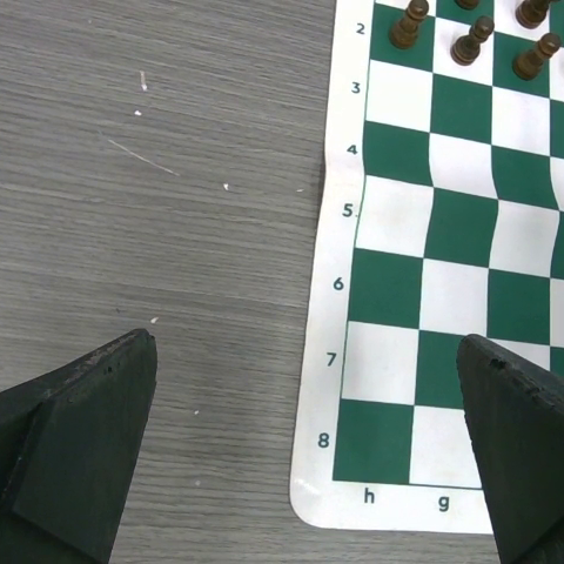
### sideways move needed to align with the board @ <554, 220>?
13.3 centimeters right

### How far ahead along the tool axis is the board @ <554, 220> from the TCP?
approximately 12.0 centimeters

